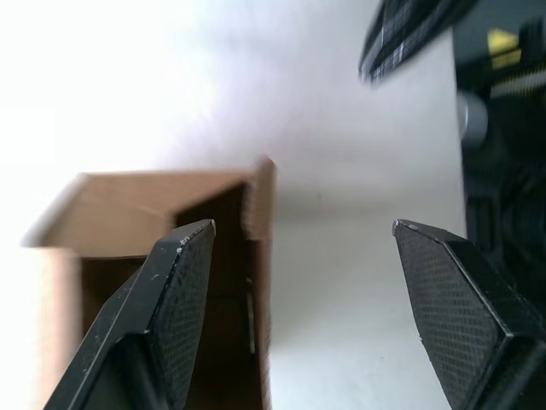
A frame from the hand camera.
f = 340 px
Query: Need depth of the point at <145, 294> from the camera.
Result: 2.5 inches
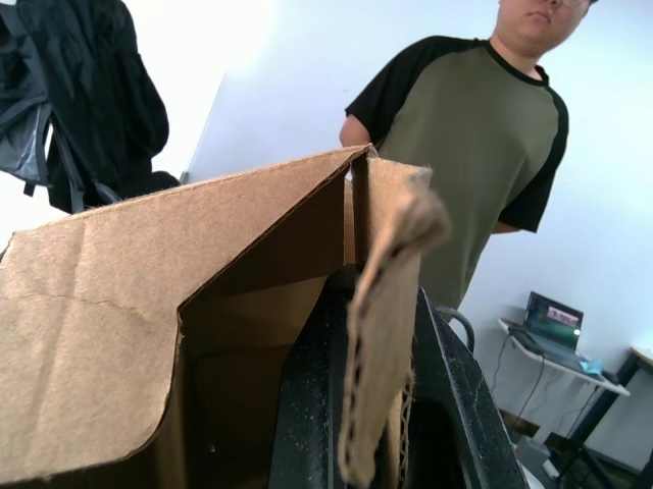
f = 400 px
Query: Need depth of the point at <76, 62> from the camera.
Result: 34.8 inches
